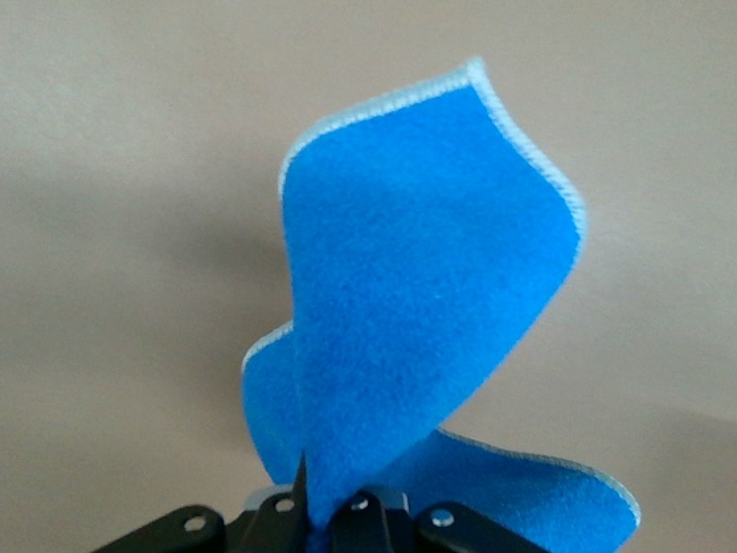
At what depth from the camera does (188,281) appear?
379 mm

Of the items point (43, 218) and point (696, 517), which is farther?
point (696, 517)

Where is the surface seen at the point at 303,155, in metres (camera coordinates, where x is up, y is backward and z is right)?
(0.038, -0.159, -0.020)

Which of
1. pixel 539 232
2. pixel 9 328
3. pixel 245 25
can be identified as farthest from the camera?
pixel 9 328

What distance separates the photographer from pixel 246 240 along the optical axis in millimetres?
376

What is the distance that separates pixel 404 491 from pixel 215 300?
260mm

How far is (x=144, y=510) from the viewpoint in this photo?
0.400 meters

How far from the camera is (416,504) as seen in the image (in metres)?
0.155

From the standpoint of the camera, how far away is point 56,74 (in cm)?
36.3

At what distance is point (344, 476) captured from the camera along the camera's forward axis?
4.69 inches

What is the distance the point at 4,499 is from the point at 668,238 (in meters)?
0.548

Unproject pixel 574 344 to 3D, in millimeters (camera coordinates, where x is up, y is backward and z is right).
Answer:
(-52, -386, 156)

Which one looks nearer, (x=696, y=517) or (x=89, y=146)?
(x=89, y=146)

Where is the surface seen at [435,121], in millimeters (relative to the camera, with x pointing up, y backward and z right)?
(51, -166, 22)

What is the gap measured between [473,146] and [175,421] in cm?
33.0

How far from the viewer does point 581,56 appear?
362 mm

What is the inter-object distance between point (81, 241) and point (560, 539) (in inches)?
14.39

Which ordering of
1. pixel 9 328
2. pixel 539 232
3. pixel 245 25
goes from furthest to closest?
pixel 9 328 > pixel 245 25 > pixel 539 232

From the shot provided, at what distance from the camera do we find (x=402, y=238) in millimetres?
140

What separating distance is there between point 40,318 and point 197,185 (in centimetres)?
15.7

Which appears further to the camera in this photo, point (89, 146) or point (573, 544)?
point (89, 146)

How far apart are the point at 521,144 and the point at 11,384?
424 millimetres

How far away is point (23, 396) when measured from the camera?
0.389m
